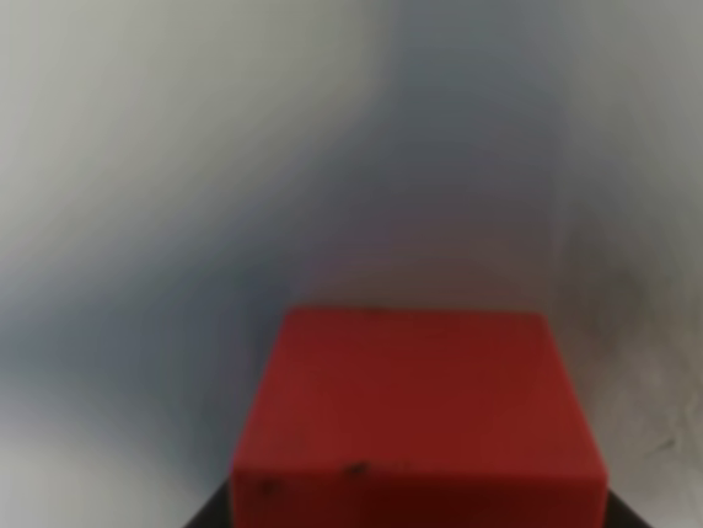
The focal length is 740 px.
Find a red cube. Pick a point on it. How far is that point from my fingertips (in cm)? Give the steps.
Where the fingertips would meet: at (418, 482), depth ≈ 12.4 cm
Red cube: at (416, 420), depth ≈ 9.2 cm
Forward = object depth − fingertip depth = 9.2 − 12.4 = -3.2 cm
Right of the fingertips ≈ -0.1 cm
Down from the fingertips ≈ -1.5 cm
Total distance = √(forward² + right² + down²) = √((-3.2)² + (-0.1)² + (-1.5)²) = 3.5 cm
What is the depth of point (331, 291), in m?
0.127
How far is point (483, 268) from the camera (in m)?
0.124
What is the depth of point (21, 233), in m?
0.125
